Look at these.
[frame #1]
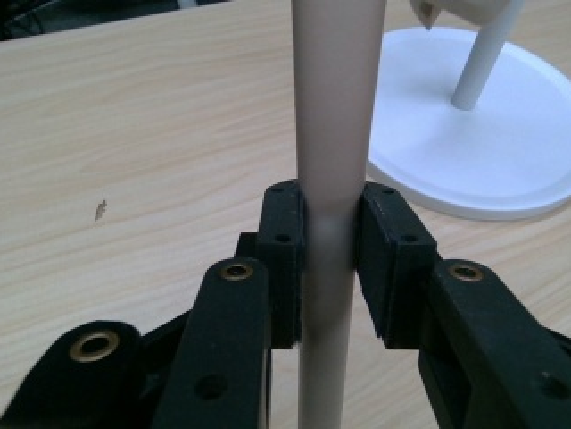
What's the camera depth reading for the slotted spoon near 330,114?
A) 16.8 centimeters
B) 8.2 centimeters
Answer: B) 8.2 centimeters
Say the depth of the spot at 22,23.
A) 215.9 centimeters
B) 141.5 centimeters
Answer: B) 141.5 centimeters
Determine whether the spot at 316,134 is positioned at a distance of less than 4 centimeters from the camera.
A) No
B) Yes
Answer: A) No
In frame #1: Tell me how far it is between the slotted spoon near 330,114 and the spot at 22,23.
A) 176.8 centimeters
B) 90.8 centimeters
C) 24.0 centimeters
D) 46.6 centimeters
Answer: A) 176.8 centimeters
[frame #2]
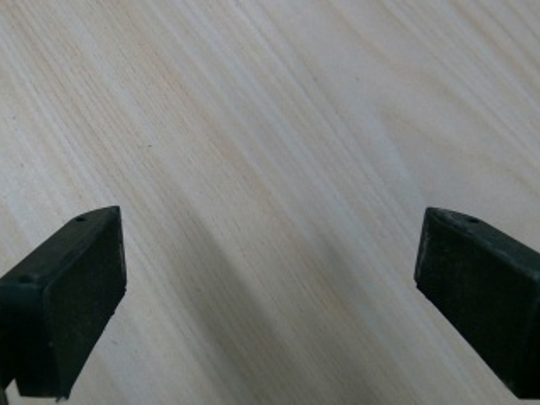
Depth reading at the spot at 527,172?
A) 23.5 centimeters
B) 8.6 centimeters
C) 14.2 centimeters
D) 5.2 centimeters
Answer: C) 14.2 centimeters
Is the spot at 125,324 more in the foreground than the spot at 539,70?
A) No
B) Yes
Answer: B) Yes
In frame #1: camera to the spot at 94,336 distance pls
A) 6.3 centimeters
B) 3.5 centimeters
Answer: A) 6.3 centimeters
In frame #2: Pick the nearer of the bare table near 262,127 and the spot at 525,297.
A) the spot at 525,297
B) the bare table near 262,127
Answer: A) the spot at 525,297
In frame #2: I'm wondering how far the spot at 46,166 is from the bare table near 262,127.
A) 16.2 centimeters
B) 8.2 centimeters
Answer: B) 8.2 centimeters
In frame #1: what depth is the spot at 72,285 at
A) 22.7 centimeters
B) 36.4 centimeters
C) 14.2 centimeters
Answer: A) 22.7 centimeters
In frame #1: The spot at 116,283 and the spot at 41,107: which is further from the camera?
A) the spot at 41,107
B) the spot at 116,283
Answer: A) the spot at 41,107
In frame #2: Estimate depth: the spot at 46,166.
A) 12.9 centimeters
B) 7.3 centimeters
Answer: A) 12.9 centimeters
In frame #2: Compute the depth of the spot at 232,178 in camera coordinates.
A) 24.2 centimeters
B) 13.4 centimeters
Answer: B) 13.4 centimeters
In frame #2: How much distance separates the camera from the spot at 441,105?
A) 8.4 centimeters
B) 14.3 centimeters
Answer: B) 14.3 centimeters
